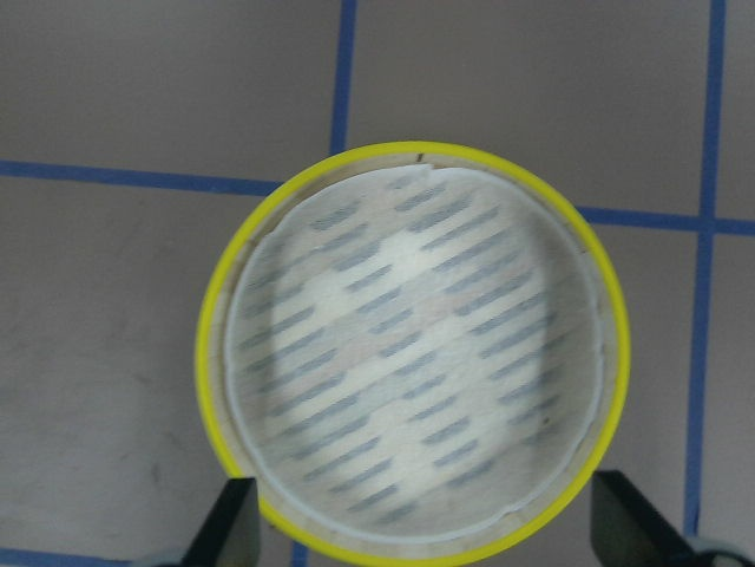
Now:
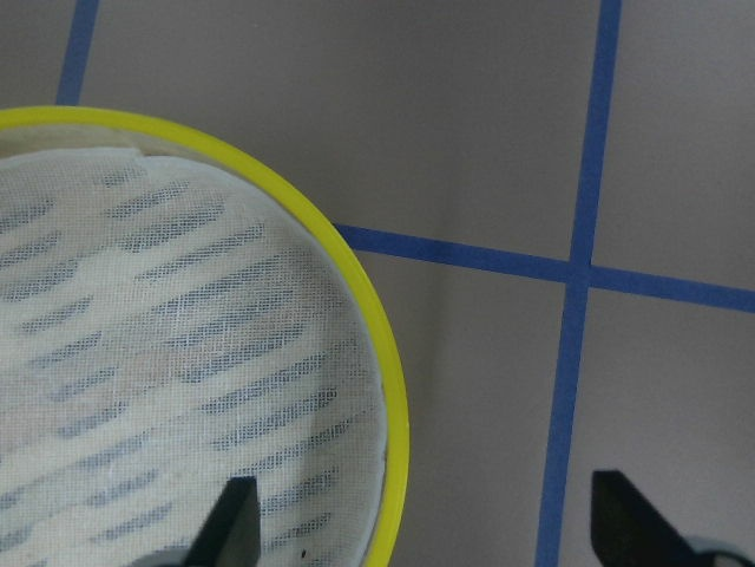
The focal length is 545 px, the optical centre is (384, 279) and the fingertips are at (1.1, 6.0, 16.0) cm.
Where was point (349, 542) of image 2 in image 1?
[577, 410]
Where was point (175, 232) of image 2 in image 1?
[443, 216]
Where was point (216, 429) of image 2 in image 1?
[483, 344]
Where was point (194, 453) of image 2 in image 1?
[470, 360]
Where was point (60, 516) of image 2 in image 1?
[387, 407]
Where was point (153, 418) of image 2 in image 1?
[442, 340]
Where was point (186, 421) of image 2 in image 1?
[463, 340]
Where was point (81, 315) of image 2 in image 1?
[388, 276]
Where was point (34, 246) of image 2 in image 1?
[353, 233]
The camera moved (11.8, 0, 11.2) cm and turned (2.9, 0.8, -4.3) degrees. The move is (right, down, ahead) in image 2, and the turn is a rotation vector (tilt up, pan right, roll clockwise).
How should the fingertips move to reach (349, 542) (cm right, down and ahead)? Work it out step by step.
In image 1: (577, 410)
Lens distortion: small
Without the rotation = (577, 410) rotated by (-2.9, -0.8, 4.3) degrees = (560, 453)
Disparity in x = 560 - 349 = 211 px
Pixels from centre = 560 - 384 = 176 px
Depth = (focal length * move right - pixels from centre * move ahead) / disparity = (545 * 11.8 - 176 * 11.2) / 211 = (6431 - 1971.2) / 211 = 4459.8 / 211 = 21.1 cm
Right of the camera = (x - centre x) * depth / focal length = (349 - 384) * 21.1 / 545 = -1.4 cm
Down from the camera = (y - centre y) * depth / focal length = (542 - 279) * 21.1 / 545 = 10.2 cm
Offset = (right, down, depth) - fingertips = (-1.4, 10.2, 21.1) - (1.1, 6.0, 16.0) = (-2.5, 4.2, 5.1) cm
Is that point where the fingertips would close? no
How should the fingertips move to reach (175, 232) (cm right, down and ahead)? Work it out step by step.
In image 1: (443, 216)
Lens distortion: small
Without the rotation = (443, 216) rotated by (-2.9, -0.8, 4.3) degrees = (439, 248)
Disparity in x = 439 - 175 = 264 px
Pixels from centre = 439 - 384 = 55 px
Depth = (focal length * move right - pixels from centre * move ahead) / disparity = (545 * 11.8 - 55 * 11.2) / 264 = (6431 - 616) / 264 = 5815 / 264 = 22.0 cm
Right of the camera = (x - centre x) * depth / focal length = (175 - 384) * 22.0 / 545 = -8.4 cm
Down from the camera = (y - centre y) * depth / focal length = (232 - 279) * 22.0 / 545 = -1.9 cm
Offset = (right, down, depth) - fingertips = (-8.4, -1.9, 22.0) - (1.1, 6.0, 16.0) = (-9.5, -7.9, 6.0) cm
Is that point where the fingertips would close? no
